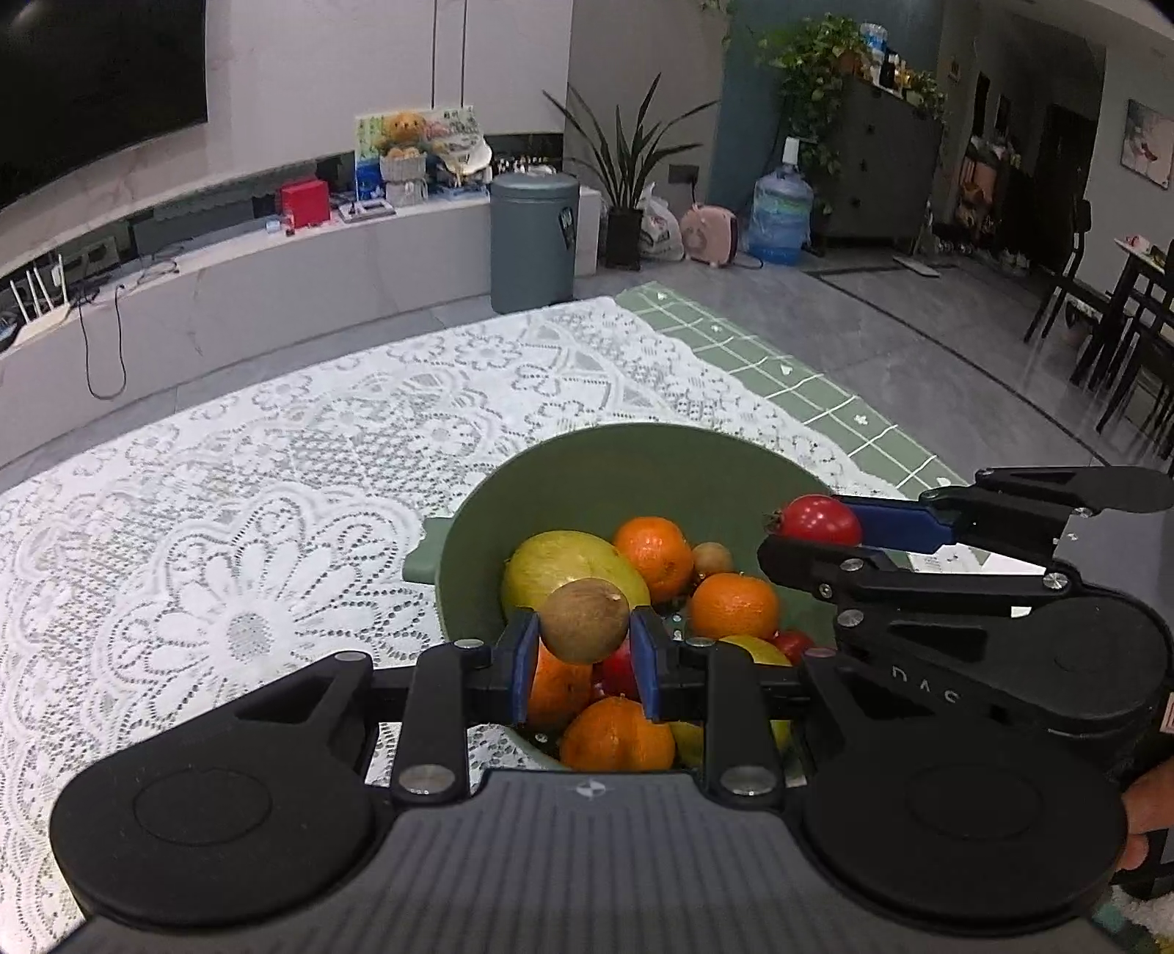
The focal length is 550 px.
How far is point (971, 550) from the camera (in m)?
0.347
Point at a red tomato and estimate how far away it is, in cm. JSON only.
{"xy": [817, 518], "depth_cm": 18.4}
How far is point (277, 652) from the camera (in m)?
0.255
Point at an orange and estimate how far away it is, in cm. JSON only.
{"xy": [609, 737], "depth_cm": 18.7}
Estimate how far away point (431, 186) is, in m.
1.481
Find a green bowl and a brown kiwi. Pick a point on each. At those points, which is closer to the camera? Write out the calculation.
Green bowl: pixel (719, 485), depth ≈ 29.6 cm
Brown kiwi: pixel (585, 614), depth ≈ 14.8 cm
Depths: 14.8 < 29.6
Closer to the camera: brown kiwi
